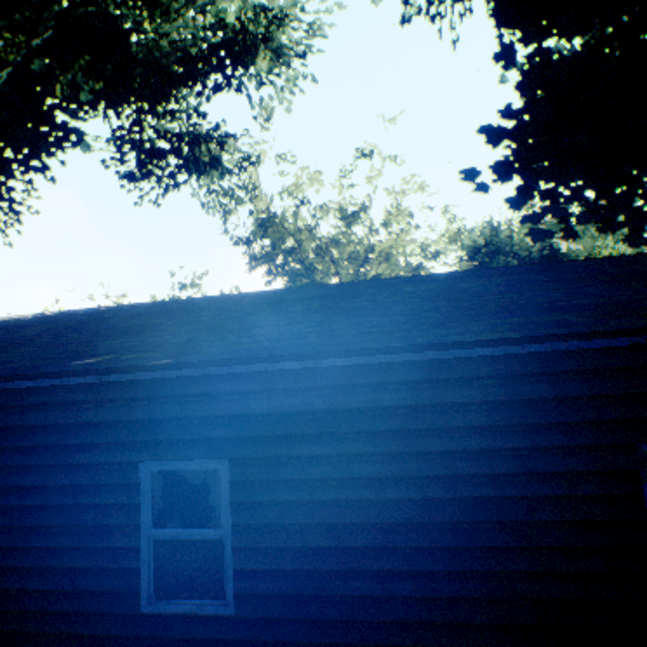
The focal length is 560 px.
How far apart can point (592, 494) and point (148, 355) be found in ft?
14.6

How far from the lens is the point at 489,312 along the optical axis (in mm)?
6029

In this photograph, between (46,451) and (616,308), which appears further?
(46,451)

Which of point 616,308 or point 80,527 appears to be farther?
point 80,527

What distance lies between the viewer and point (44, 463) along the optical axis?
20.1 ft

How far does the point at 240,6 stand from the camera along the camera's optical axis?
88.7 feet

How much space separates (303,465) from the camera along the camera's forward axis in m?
5.90

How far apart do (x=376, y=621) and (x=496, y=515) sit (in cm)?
158

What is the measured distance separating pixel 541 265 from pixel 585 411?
5.69m

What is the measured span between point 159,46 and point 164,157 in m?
5.77

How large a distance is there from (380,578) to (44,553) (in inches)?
148

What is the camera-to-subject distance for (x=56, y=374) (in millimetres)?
4958

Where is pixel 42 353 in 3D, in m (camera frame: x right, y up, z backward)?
(-3.26, -0.35, -6.06)

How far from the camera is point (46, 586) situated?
585cm

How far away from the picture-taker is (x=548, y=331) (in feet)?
15.6

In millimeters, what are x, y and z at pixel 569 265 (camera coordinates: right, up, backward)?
(4166, 981, -10385)

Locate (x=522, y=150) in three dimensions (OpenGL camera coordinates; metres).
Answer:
(3.46, 3.06, -10.65)

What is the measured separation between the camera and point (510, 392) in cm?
589

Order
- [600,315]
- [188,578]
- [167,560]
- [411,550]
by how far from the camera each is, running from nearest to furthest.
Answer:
[600,315] → [411,550] → [188,578] → [167,560]

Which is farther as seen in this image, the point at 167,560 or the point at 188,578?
the point at 167,560

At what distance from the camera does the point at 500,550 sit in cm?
562

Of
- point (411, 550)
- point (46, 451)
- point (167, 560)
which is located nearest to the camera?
point (411, 550)

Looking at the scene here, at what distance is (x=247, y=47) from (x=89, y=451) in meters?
25.4
